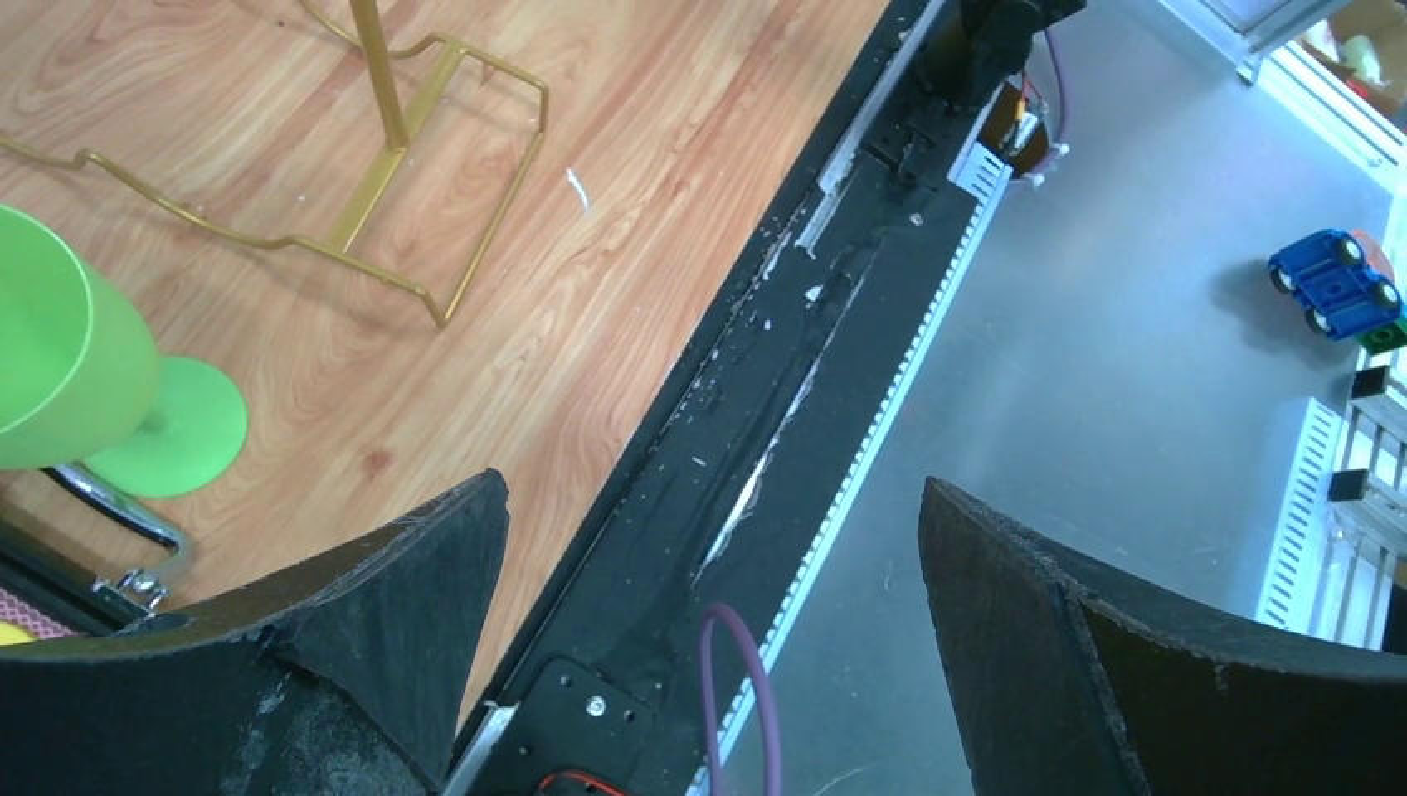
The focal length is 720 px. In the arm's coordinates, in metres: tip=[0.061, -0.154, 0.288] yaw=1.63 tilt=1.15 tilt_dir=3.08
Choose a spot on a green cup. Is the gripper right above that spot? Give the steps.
Green cup: at (115, 407)
Where the gripper would land: (579, 547)
Gap right in the image ≈ -0.179 m
Gap up in the image ≈ 0.040 m
Image right, in the arm's axes = (cos(yaw), sin(yaw)) = (cos(1.63), sin(1.63)) = (-0.059, 0.998)
Image up, in the arm's axes = (-sin(yaw), cos(yaw)) = (-0.998, -0.059)
Move = gap right × image right + gap up × image up = -0.179 × (-0.059, 0.998) + 0.040 × (-0.998, -0.059) = (-0.029, -0.181) m
Goal = tip + move = (0.061, -0.154) + (-0.029, -0.181) = (0.032, -0.335) m
Distance to move = √((-0.029)² + (-0.181)²) = 0.183 m
Lined up (within 0.02 m)? 0.183 ≥ 0.02, so no
